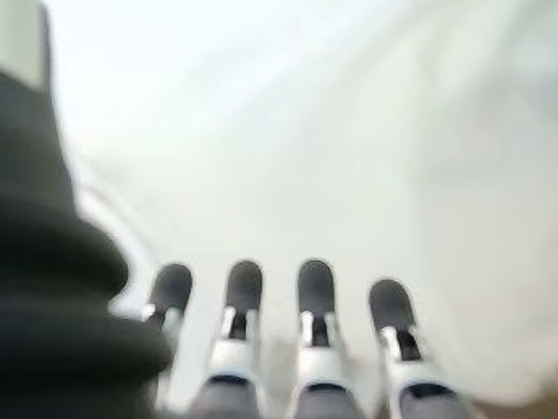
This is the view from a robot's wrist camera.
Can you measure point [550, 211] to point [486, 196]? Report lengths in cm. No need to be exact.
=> 4cm.
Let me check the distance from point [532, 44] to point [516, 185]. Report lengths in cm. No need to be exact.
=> 9cm.
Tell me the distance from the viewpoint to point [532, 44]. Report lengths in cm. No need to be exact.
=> 32cm.
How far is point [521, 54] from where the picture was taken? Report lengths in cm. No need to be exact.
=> 32cm.
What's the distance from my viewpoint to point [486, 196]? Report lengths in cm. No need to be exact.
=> 36cm.
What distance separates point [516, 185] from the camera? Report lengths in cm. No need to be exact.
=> 36cm.
